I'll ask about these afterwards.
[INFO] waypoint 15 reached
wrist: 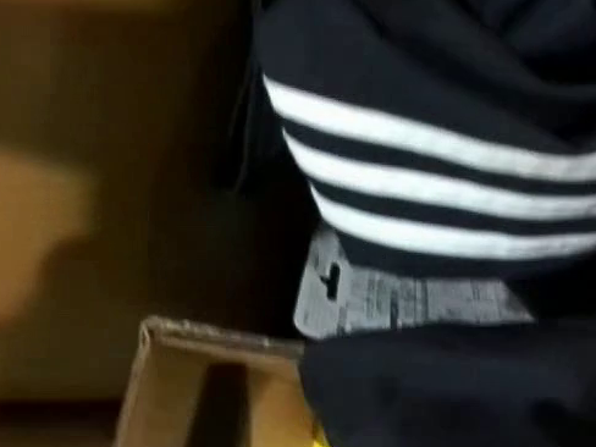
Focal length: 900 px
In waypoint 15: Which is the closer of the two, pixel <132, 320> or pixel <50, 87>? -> I'd say pixel <50, 87>.
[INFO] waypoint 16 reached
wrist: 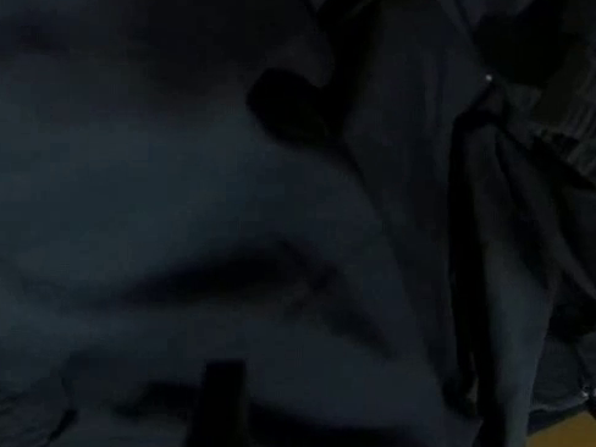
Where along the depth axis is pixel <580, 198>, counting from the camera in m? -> About 0.387 metres.
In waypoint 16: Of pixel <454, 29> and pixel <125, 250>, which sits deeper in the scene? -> I think pixel <454, 29>.
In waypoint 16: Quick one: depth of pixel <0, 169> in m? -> The camera is 0.262 metres from pixel <0, 169>.
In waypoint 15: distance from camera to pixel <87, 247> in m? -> Maybe 0.345 metres.
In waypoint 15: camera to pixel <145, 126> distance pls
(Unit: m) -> It's roughly 0.357 metres from the lens.
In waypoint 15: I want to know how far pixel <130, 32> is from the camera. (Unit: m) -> Approximately 0.342 metres.
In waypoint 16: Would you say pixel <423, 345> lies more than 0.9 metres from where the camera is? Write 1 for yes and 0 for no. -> 0
